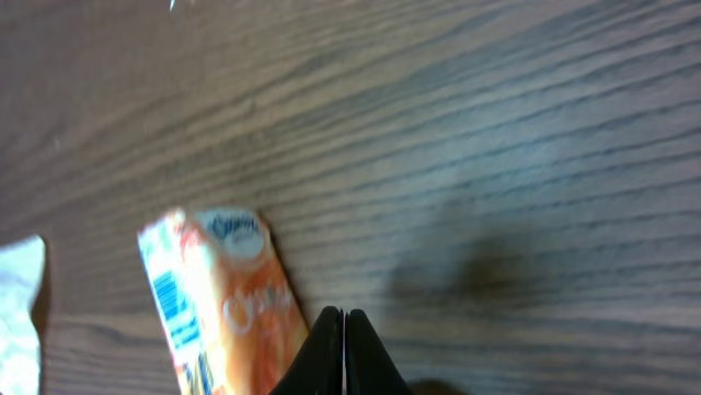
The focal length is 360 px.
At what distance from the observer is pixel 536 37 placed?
5.45 inches

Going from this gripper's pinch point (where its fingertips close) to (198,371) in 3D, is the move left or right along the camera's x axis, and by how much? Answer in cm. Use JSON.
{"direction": "left", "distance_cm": 4.6}

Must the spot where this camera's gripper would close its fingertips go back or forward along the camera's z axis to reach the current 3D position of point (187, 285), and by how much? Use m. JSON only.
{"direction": "forward", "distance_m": 0.018}

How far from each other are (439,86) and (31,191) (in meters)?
0.257

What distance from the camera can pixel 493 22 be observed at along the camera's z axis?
0.474 ft

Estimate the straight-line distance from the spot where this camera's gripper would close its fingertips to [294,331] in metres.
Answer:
0.051

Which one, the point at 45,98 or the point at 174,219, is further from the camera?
the point at 45,98

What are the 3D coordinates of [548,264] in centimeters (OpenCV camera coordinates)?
(7.3, 2.5, 12.8)

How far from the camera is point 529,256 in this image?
13.0cm

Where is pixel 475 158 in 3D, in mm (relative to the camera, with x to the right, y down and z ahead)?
(51, -15, 140)

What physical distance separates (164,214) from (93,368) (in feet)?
0.307

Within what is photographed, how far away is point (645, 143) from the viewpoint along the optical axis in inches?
4.83

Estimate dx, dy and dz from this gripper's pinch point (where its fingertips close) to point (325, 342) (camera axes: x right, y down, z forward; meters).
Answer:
(-0.004, -0.005, -0.023)

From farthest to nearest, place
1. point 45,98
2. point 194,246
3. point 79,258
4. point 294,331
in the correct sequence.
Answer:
point 45,98
point 79,258
point 294,331
point 194,246

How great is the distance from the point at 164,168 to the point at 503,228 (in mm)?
170

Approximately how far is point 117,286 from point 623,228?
0.236m

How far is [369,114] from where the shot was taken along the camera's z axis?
157 mm

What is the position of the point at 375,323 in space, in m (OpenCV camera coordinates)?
(0.011, 0.052, 0.146)

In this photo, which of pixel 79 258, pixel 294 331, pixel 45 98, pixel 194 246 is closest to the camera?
pixel 194 246

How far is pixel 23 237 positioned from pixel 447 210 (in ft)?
0.849

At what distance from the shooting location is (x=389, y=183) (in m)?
0.151

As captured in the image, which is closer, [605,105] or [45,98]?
[605,105]

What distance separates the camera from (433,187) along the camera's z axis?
5.69 inches

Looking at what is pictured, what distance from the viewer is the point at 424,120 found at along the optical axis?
14.9 centimetres

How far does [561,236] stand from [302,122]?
0.384 feet

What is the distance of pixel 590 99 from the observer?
130 millimetres
